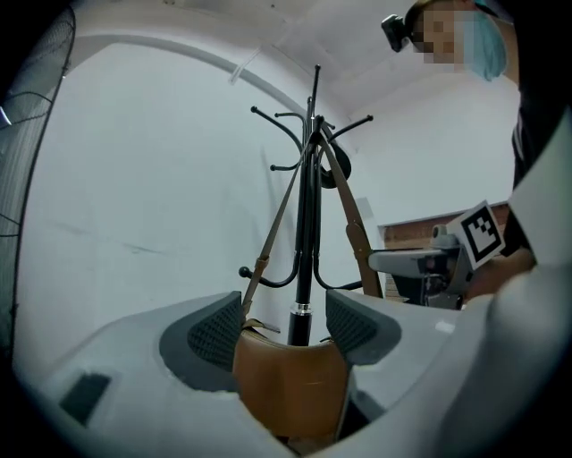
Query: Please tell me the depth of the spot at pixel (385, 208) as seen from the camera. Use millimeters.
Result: The camera is 1119 millimeters from the spot at pixel (385, 208).
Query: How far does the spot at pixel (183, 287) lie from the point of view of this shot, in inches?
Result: 13.1 inches.
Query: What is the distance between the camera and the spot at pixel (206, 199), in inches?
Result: That's 16.6 inches.
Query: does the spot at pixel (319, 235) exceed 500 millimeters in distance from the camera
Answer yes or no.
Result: no
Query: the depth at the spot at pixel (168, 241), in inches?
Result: I'd say 13.0 inches.
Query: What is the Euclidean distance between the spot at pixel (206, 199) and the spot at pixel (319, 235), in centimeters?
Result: About 38.7 centimeters, straight-line.
